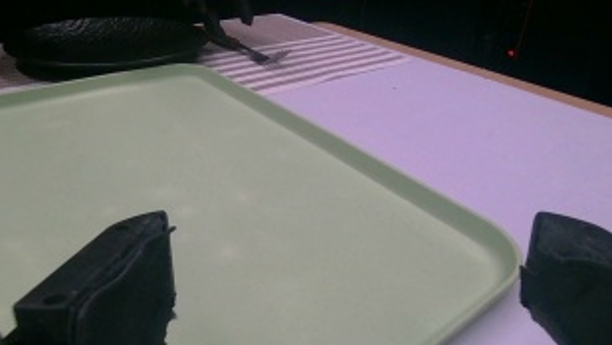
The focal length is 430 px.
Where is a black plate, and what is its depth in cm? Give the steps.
Pixel: (86, 46)
Edge pixels: (7, 51), (206, 38)
Size in pixels = √((206 - 7)² + (51 - 38)²) = 199 px
Actual size ≈ 20.4 cm
Depth = focal length × actual size / size in pixels = 430 × 20.4 / 199 = 44.1 cm
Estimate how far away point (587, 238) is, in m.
0.080
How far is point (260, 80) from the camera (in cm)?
45.1
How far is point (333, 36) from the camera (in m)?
0.618
